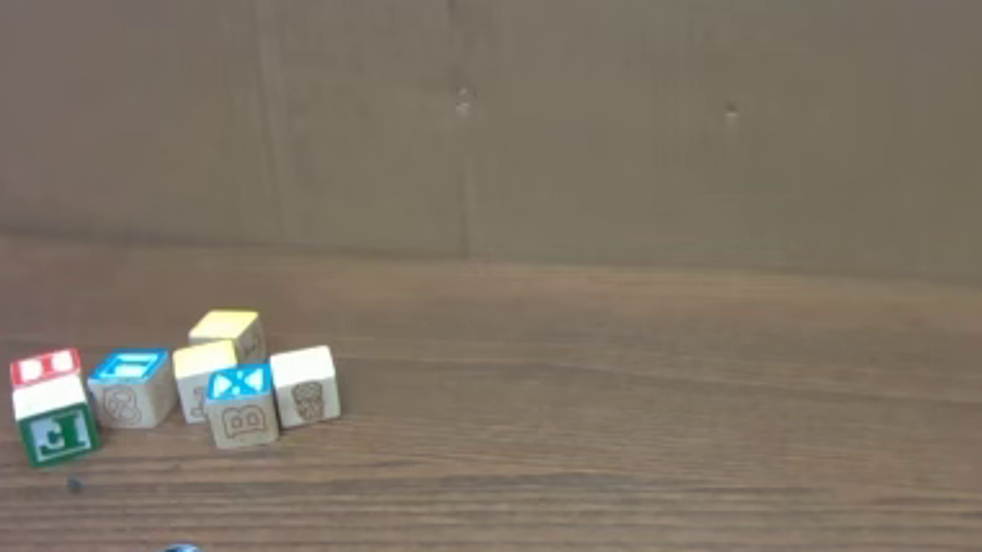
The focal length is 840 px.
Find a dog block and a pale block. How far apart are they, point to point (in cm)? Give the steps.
Dog block: pixel (302, 367), depth ≈ 44.1 cm
Pale block: pixel (132, 383), depth ≈ 42.6 cm
Difference across the image ≈ 8.3 cm
Depth difference = 44.1 − 42.6 = 1.5 cm
Distance = √(difference across the image² + depth difference²) = √(8.3² + 1.5²) = 8.4 cm
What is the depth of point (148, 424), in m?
0.44
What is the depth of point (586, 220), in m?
0.63
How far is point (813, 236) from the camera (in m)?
0.61
